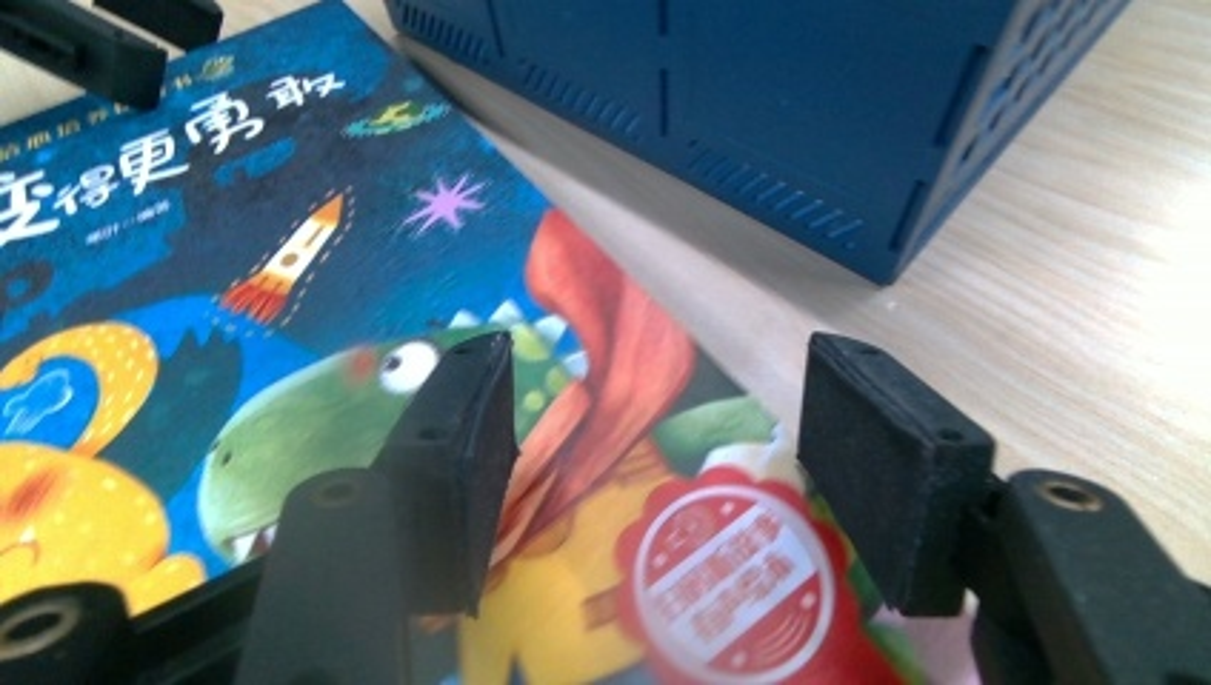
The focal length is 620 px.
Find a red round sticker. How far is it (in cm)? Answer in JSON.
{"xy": [749, 569], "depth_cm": 9.2}
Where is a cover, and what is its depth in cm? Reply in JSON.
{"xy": [287, 215], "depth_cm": 18.0}
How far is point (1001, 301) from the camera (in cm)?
17.8
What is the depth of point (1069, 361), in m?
0.17
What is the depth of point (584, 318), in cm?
13.9
